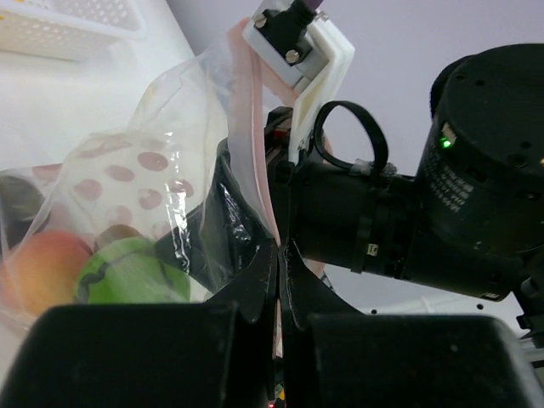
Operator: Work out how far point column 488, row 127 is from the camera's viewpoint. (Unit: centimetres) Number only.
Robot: 9.9
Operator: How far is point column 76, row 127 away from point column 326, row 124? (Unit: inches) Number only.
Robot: 17.2
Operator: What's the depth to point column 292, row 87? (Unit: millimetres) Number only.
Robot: 149
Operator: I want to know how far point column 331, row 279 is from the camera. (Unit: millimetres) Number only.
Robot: 753
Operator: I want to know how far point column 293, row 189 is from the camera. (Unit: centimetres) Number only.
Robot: 15.7
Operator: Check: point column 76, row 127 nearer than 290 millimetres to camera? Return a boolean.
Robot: false
